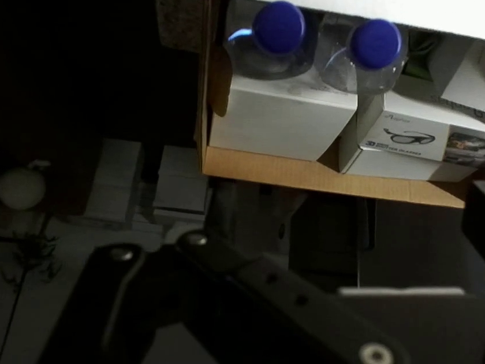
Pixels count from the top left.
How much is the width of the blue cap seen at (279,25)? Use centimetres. Edge to edge, the blue cap seen at (279,25) spans 3.1 cm.
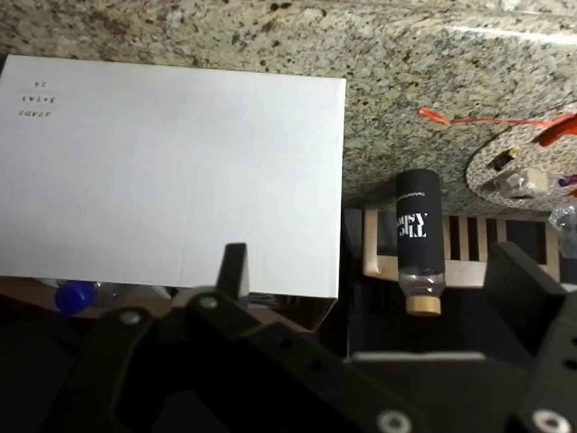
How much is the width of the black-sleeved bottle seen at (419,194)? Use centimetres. Edge to edge, the black-sleeved bottle seen at (419,194) spans 6.9 cm.
